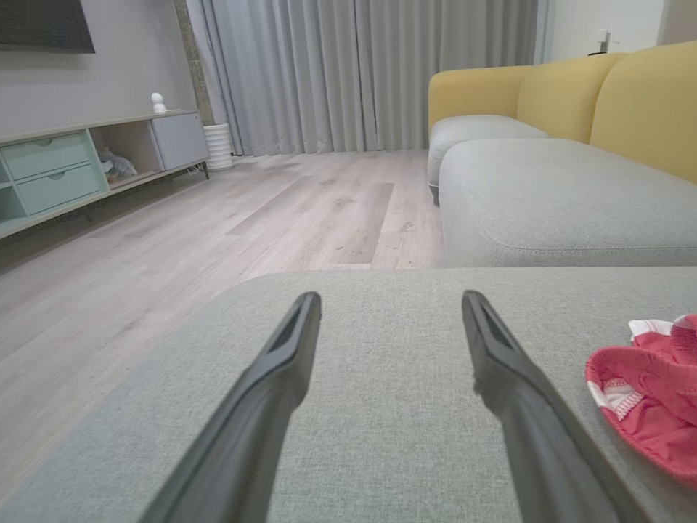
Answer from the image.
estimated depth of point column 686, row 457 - 0.16m.
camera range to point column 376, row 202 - 1.98m.
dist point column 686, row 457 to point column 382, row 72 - 3.72m.
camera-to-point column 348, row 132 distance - 3.65m.
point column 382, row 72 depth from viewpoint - 3.37m.
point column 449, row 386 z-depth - 0.24m.
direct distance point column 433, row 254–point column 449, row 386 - 1.11m.
